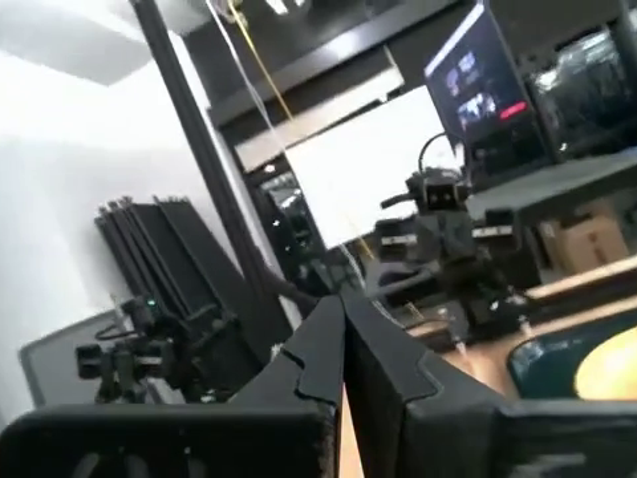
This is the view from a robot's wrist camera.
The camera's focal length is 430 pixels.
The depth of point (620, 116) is 326 centimeters.
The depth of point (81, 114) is 325 centimeters.
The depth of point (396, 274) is 116 centimeters.
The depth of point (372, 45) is 349 centimeters.
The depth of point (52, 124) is 307 centimeters.
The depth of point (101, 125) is 334 centimeters.
